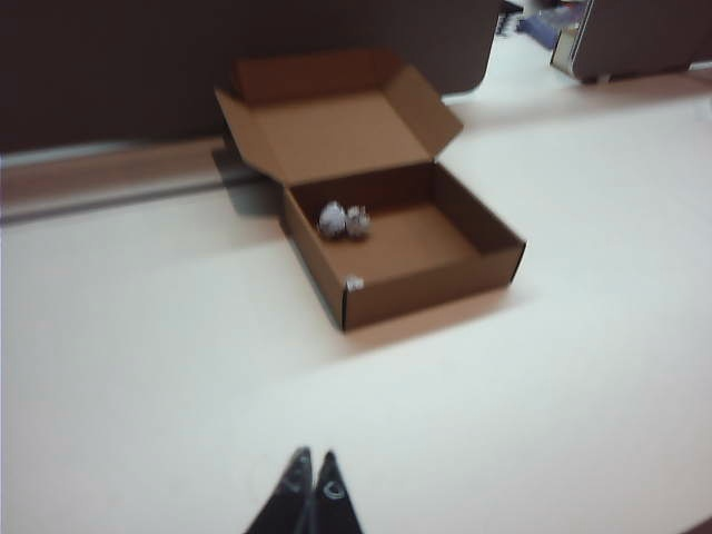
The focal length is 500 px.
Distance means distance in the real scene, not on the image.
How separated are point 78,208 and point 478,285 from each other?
485mm

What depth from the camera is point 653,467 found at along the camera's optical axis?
41.3 centimetres

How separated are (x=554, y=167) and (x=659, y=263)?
8.73 inches

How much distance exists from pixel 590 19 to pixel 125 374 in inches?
36.56

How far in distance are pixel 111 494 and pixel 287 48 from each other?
0.59 m

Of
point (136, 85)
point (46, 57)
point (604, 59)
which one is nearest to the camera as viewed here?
point (46, 57)

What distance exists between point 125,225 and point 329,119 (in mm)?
290

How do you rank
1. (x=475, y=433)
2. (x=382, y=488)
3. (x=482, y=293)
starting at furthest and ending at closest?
(x=482, y=293) > (x=475, y=433) > (x=382, y=488)

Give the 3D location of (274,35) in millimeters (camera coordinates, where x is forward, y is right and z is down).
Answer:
(694, -125, -319)

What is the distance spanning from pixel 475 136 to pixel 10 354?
0.68 m

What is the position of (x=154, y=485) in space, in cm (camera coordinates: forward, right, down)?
(37.8, -15.7, 16.2)

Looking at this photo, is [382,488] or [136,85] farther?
[136,85]

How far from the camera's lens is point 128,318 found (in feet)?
1.63

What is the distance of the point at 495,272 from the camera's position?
53.1 centimetres

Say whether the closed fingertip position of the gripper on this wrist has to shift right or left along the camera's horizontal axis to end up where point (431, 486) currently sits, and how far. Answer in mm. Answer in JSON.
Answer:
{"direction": "right", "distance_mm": 60}

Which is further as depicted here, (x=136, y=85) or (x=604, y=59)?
(x=604, y=59)

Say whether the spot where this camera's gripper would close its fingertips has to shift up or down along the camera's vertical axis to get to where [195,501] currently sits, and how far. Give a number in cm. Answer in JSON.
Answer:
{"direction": "down", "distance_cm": 13.2}

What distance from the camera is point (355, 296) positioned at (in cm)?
46.4

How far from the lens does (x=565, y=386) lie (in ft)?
1.54

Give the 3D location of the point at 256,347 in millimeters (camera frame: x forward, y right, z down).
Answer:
(478, -103, 75)

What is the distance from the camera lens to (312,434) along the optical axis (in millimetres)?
416

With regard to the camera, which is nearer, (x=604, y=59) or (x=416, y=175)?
(x=416, y=175)

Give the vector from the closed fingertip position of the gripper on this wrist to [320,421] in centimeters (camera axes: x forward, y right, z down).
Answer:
(33.1, -2.8, 9.1)

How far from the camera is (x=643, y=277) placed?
587 millimetres

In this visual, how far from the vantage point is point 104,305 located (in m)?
0.51

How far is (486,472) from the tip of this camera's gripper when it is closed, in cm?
34.7

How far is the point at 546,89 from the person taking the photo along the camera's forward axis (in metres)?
0.98
